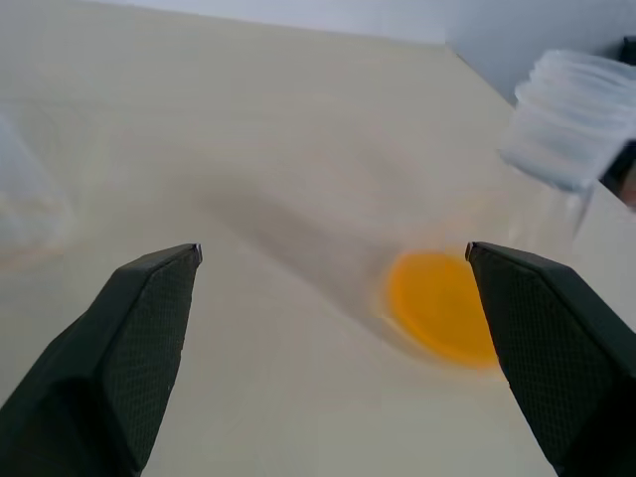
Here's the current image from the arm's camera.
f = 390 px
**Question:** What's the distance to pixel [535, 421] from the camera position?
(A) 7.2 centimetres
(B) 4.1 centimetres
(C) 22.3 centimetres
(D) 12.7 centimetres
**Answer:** (A)

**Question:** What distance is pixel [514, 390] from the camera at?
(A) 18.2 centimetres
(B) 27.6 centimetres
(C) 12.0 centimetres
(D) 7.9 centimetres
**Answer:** (D)

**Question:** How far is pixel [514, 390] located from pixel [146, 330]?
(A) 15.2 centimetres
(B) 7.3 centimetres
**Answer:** (B)

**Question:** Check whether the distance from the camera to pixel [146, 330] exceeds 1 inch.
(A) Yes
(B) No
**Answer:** (A)

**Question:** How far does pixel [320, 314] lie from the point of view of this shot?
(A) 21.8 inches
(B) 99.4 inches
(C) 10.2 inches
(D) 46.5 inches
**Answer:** (C)

